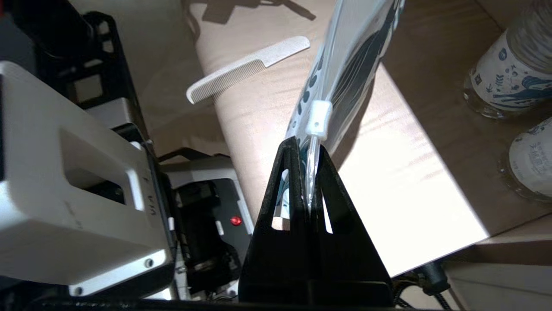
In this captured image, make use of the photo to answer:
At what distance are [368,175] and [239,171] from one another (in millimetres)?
140

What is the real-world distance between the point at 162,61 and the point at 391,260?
4.823 ft

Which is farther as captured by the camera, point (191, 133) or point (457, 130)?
point (191, 133)

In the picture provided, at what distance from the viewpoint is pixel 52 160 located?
0.224m

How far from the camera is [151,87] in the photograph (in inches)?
53.89

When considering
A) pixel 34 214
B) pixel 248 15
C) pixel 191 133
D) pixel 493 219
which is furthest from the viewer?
pixel 191 133

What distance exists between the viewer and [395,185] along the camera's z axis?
0.922ft

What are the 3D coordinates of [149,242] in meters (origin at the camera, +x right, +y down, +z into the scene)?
(-0.158, 0.109, 0.345)

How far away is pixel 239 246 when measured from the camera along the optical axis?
776mm

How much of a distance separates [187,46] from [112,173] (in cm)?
124.3

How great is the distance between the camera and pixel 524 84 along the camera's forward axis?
23.6 centimetres

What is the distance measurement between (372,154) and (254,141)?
130 mm

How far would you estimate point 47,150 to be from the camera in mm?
222

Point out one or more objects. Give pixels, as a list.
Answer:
- white slider [317,122]

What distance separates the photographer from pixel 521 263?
0.681 ft

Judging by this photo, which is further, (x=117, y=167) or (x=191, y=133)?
(x=191, y=133)

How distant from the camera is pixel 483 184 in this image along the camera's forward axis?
27.3 centimetres

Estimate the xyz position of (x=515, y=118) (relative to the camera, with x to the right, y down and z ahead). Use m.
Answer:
(0.257, -0.040, 0.292)
